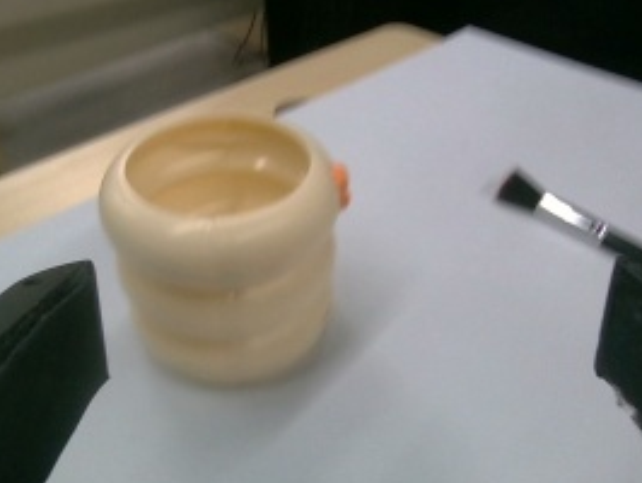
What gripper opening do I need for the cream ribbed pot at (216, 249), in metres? 0.097 m.
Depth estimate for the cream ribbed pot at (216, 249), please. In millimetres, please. 192 mm.
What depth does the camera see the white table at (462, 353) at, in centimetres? 26.9 cm.
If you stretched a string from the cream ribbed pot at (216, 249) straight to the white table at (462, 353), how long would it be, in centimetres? 14.8 cm.
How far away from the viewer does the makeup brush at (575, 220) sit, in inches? 13.5 in.
